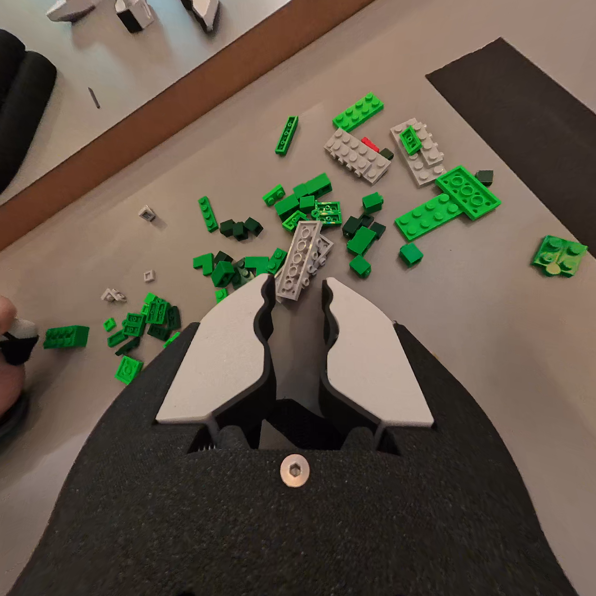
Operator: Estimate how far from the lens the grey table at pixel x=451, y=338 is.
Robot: 0.127 metres
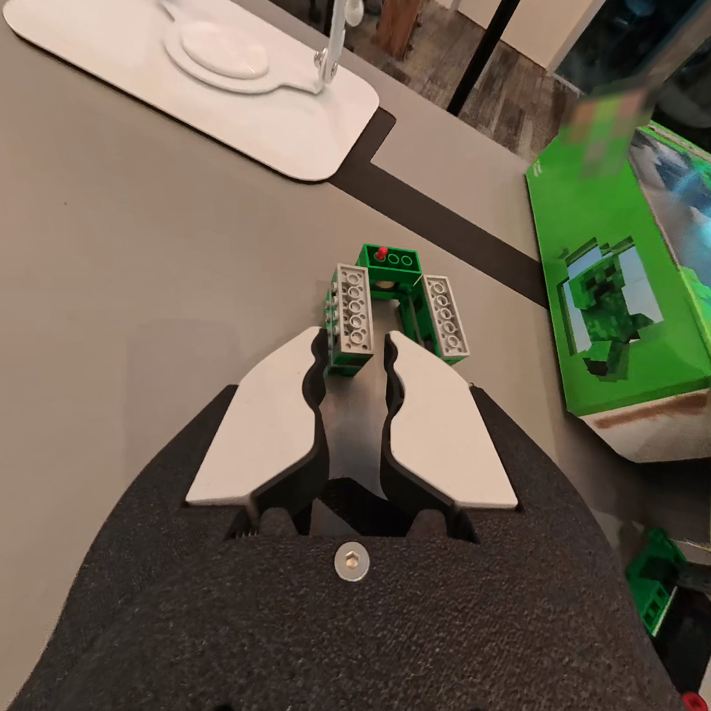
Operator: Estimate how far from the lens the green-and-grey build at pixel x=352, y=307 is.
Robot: 0.142 metres
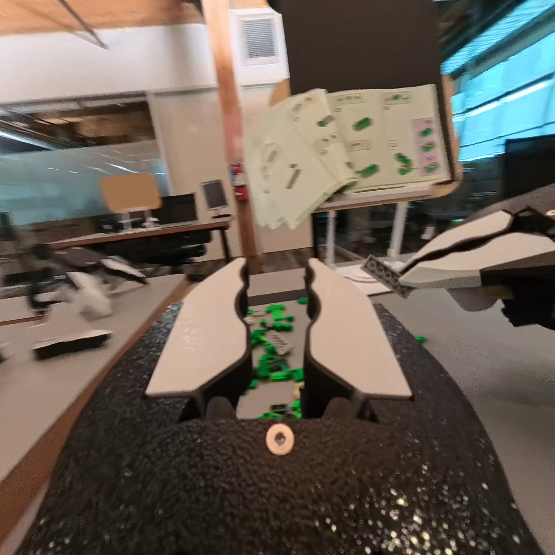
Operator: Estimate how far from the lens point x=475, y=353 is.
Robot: 0.245 metres
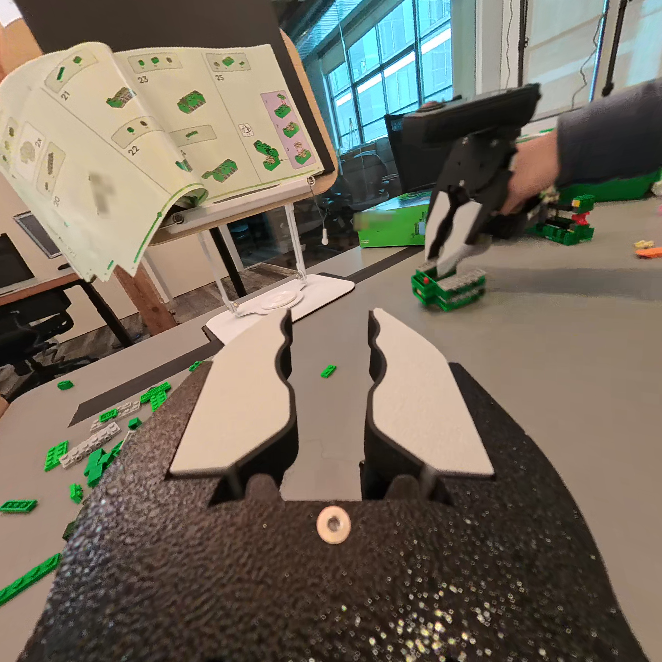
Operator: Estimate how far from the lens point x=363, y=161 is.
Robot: 3.745 metres
